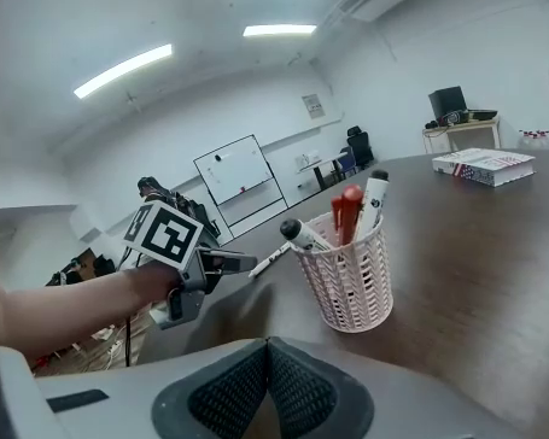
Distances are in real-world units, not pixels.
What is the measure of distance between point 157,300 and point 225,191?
3211 mm

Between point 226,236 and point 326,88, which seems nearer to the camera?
point 226,236

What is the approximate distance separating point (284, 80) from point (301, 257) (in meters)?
4.77

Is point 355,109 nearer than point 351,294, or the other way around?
point 351,294

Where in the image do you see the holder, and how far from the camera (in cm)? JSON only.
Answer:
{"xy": [351, 270], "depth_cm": 13.1}

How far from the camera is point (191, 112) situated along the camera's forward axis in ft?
10.12

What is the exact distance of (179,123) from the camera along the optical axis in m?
3.02

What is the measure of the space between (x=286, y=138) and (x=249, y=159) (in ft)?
3.31

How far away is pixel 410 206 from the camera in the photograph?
336mm

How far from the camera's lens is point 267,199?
3.63 m

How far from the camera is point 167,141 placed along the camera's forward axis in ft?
9.74

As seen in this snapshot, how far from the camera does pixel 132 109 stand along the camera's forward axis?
2605 millimetres

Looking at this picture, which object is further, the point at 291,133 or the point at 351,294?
the point at 291,133

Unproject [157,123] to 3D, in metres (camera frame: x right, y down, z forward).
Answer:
(-2.111, -1.827, 2.884)

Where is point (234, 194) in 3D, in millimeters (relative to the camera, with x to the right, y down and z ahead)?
(-730, -464, 3333)

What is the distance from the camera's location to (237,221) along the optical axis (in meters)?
3.44

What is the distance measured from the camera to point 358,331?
149 millimetres

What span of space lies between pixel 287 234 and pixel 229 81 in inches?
171.08
